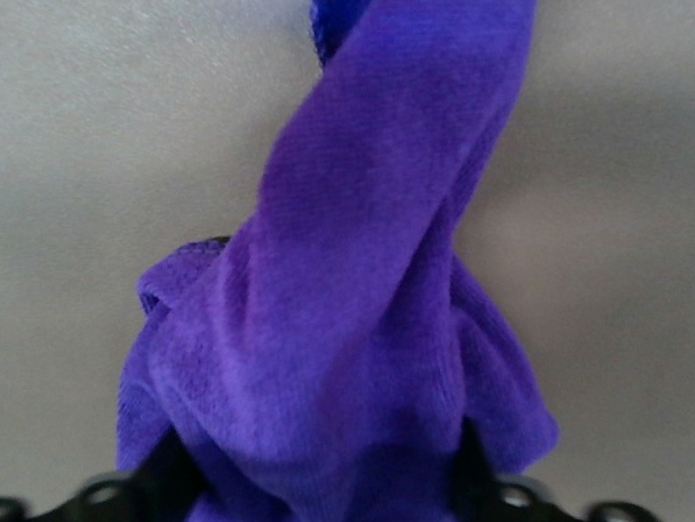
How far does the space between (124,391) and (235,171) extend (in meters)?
0.07

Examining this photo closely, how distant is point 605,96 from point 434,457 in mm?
103

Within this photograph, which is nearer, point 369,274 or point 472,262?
point 369,274

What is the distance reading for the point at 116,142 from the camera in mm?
150

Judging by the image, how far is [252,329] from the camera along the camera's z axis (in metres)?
0.11

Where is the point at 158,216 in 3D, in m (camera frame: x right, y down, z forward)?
(-0.055, -0.013, 0.156)

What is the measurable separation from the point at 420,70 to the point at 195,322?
75 millimetres

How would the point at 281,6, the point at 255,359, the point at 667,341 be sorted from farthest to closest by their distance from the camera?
1. the point at 667,341
2. the point at 281,6
3. the point at 255,359

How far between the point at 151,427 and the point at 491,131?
0.381ft

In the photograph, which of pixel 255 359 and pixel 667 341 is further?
pixel 667 341

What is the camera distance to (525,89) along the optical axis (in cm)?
13.6

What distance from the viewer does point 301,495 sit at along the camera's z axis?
0.398 ft

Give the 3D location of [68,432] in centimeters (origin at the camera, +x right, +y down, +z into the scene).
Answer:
(-9.6, 5.9, 18.5)

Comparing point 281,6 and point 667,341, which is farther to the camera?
point 667,341

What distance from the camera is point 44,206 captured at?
6.24 inches

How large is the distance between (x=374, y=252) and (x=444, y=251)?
0.02 m

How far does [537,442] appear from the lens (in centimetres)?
14.7

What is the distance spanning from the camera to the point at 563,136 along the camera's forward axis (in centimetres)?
13.9

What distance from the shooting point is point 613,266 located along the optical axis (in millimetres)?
149

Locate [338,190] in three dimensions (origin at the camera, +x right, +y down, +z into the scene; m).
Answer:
(-0.002, -0.015, 0.113)

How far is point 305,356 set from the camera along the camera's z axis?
0.11 m

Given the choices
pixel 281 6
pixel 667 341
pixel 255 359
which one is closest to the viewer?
pixel 255 359

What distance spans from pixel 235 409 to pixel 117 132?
0.09 m
